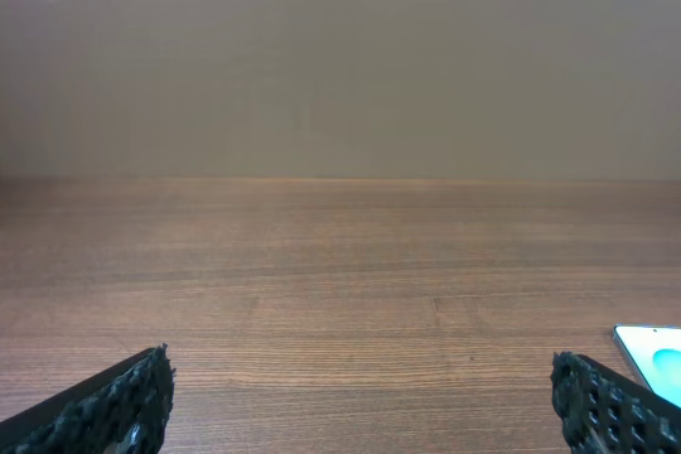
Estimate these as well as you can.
[request] right shift needed to reach the phone at (680, 370)?
[reply] yes
[request] Tell me whether the jaws would still fall short of the phone at (680, 370) once pushed 3.1 in along their axis.
[reply] yes
